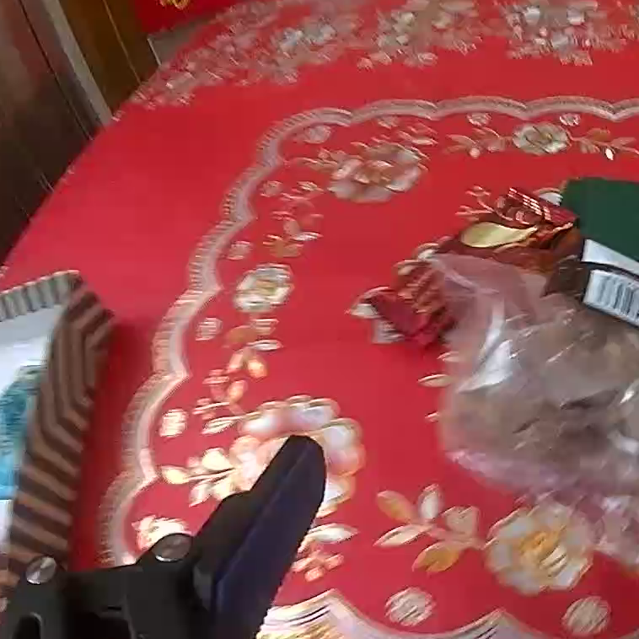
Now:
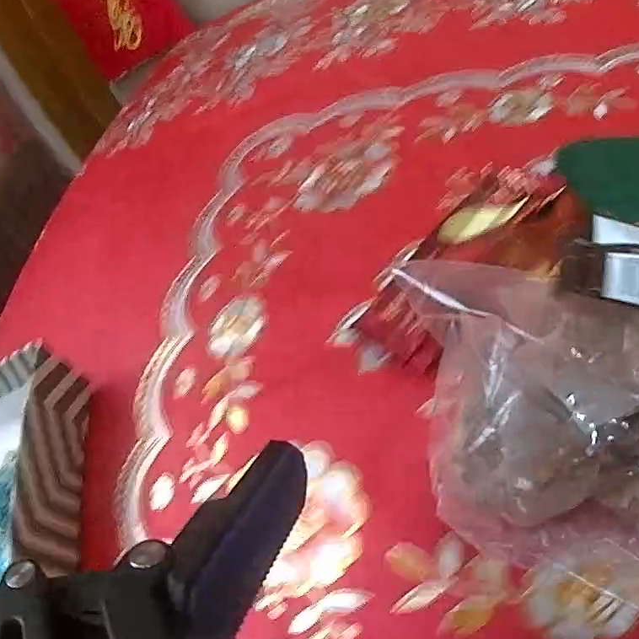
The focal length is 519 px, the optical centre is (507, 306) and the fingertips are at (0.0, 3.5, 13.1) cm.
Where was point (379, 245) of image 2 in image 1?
[402, 239]
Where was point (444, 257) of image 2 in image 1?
[460, 253]
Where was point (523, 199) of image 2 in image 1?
[535, 225]
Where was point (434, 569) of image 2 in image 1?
[415, 514]
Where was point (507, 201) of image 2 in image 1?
[520, 224]
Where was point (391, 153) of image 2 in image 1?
[421, 159]
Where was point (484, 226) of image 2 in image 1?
[497, 241]
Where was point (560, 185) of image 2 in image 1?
[569, 218]
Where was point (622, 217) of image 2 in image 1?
[610, 245]
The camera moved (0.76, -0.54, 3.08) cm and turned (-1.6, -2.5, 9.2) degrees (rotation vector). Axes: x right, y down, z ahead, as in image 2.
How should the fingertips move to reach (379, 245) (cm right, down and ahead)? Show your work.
Same point in image 1: (402, 239)
Lens distortion: small
With the camera's turn undone = (402, 239) rotated by (1.6, 2.5, -9.2) degrees = (415, 241)
Parallax in x = 415 - 379 = 36 px
Pixels from centre = 415 - 507 = -92 px
Depth = (focal length × move right - pixels from centre × move ahead) / parallax = (519 × 0.76 - (-92) × 3.08) / 36 = (394.44 - (-283.36)) / 36 = 677.8 / 36 = 18.8 cm
Right of the camera = (x - centre x) × depth / focal length = (379 - 507) × 18.8 / 519 = -4.6 cm
Down from the camera = (y - centre y) × depth / focal length = (245 - 306) × 18.8 / 519 = -2.2 cm
Offset = (right, down, depth) - fingertips = (-4.6, -2.2, 18.8) - (0.0, 3.5, 13.1) = (-4.6, -5.7, 5.7) cm
Between the fingers? no
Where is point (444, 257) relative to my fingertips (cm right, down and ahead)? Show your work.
Same point in image 1: (460, 253)
Lens distortion: small
With the camera's turn undone = (460, 253) rotated by (1.6, 2.5, -9.2) degrees = (474, 245)
Parallax in x = 474 - 444 = 30 px
Pixels from centre = 474 - 507 = -33 px
Depth = (focal length × move right - pixels from centre × move ahead) / parallax = (519 × 0.76 - (-33) × 3.08) / 30 = (394.44 - (-101.64)) / 30 = 496.08 / 30 = 16.5 cm
Right of the camera = (x - centre x) × depth / focal length = (444 - 507) × 16.5 / 519 = -2.0 cm
Down from the camera = (y - centre y) × depth / focal length = (257 - 306) × 16.5 / 519 = -1.6 cm
Offset = (right, down, depth) - fingertips = (-2.0, -1.6, 16.5) - (0.0, 3.5, 13.1) = (-2.0, -5.1, 3.4) cm
Between the fingers? no
